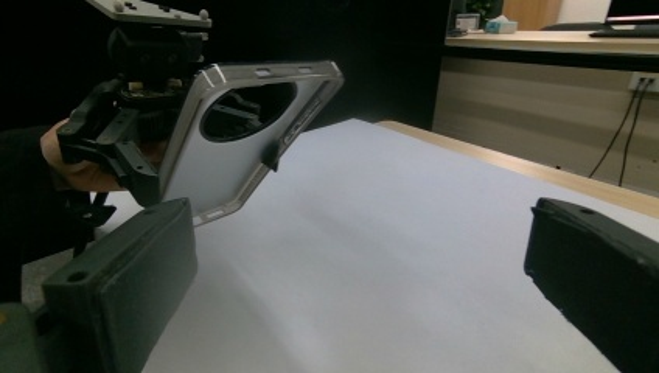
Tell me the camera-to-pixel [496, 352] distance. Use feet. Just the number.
0.8
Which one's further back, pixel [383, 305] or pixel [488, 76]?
pixel [488, 76]
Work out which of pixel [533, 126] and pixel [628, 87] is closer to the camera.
pixel [628, 87]
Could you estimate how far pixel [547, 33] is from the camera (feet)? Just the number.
5.5
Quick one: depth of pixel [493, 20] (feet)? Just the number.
5.9
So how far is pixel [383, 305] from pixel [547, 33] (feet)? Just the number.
6.5
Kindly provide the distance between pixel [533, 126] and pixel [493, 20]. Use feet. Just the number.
2.4
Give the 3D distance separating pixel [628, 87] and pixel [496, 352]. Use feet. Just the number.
4.6
